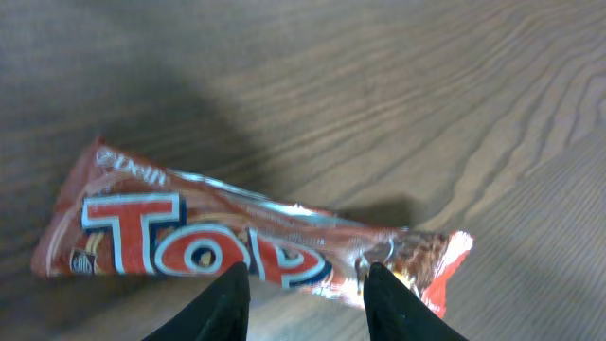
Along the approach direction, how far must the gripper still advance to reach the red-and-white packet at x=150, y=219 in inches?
0.6
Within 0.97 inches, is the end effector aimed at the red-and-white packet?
no
